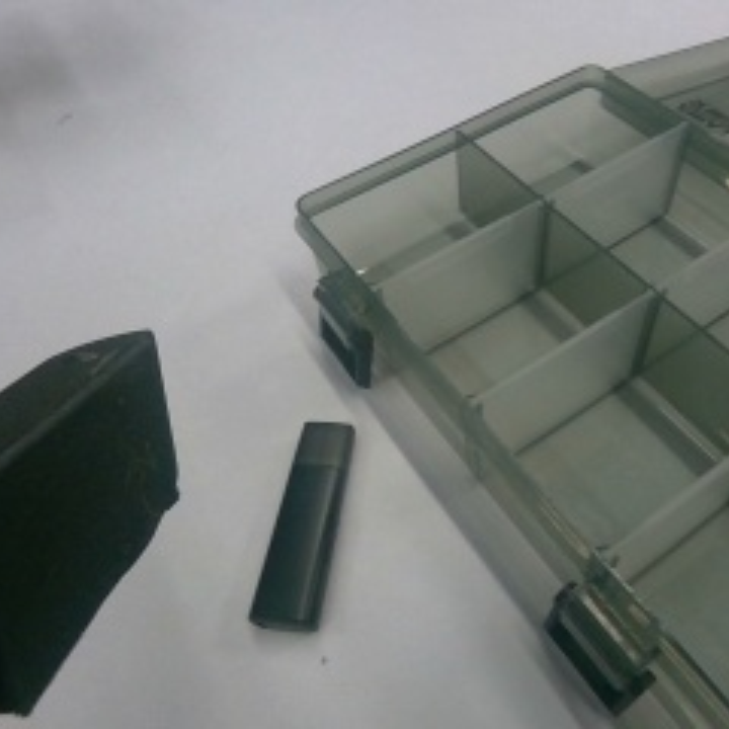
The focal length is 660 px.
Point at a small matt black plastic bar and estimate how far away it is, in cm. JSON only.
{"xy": [299, 554], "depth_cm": 17.8}
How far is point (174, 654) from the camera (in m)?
0.17
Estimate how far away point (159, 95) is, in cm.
33.0
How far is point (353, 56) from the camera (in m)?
0.34
